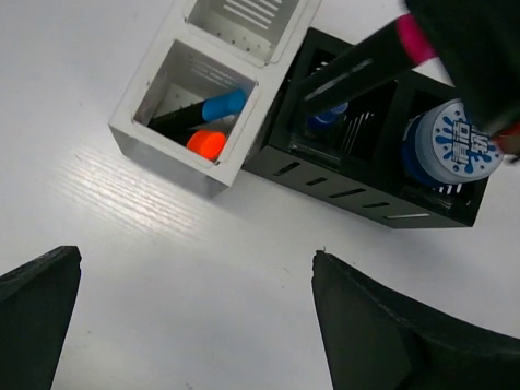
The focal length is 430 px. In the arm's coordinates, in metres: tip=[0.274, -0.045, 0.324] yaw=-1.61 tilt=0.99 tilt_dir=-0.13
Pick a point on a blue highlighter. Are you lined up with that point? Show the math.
Blue highlighter: at (200, 114)
Going straight down, the gripper lands at: (166, 255)
Offset right in the image ≈ 0.026 m
Offset up in the image ≈ 0.124 m
Image right, in the arm's axes = (cos(yaw), sin(yaw)) = (cos(-1.61), sin(-1.61)) = (-0.039, -0.999)
Image up, in the arm's axes = (-sin(yaw), cos(yaw)) = (0.999, -0.039)
Move = offset right * image right + offset up * image up = 0.026 * (-0.039, -0.999) + 0.124 * (0.999, -0.039) = (0.123, -0.031) m
New position = tip + move = (0.274, -0.045) + (0.123, -0.031) = (0.397, -0.076) m
Length of the move = sqrt(0.123^2 + (-0.031)^2) = 0.127 m
Lined up (within 0.02 m)? 0.127 >= 0.02, so no
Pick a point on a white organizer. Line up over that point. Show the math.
White organizer: at (240, 15)
Going straight down, the gripper lands at: (166, 255)
Offset right in the image ≈ 0.071 m
Offset up in the image ≈ 0.243 m
Image right, in the arm's axes = (cos(yaw), sin(yaw)) = (cos(-1.61), sin(-1.61)) = (-0.039, -0.999)
Image up, in the arm's axes = (-sin(yaw), cos(yaw)) = (0.999, -0.039)
Move = offset right * image right + offset up * image up = 0.071 * (-0.039, -0.999) + 0.243 * (0.999, -0.039) = (0.240, -0.080) m
New position = tip + move = (0.274, -0.045) + (0.240, -0.080) = (0.514, -0.125) m
Length of the move = sqrt(0.240^2 + (-0.080)^2) = 0.253 m
Lined up before the move (within 0.02 m)? 0.253 >= 0.02, so no
